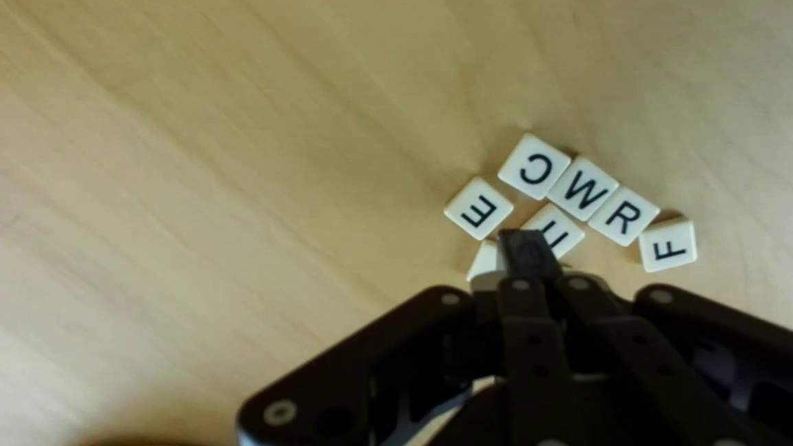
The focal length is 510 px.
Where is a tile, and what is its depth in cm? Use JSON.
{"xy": [534, 165], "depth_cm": 17.2}
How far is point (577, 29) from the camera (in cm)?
15.6
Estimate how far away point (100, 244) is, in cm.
19.3
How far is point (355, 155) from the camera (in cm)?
17.5
